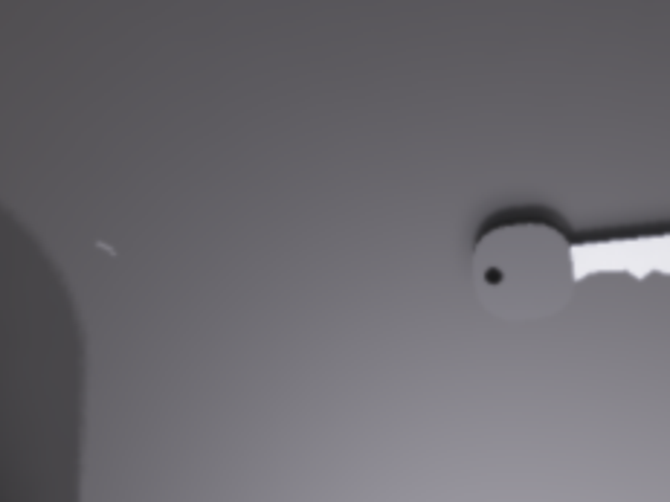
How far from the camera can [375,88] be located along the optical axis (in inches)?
10.82

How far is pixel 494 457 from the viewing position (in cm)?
30.0

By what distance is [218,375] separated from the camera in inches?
11.88

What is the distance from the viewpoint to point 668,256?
275mm

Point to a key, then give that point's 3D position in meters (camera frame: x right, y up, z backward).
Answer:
(561,262), at (0.047, -0.002, -0.278)

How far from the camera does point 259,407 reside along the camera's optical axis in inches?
11.93

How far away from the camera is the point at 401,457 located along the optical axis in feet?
0.993
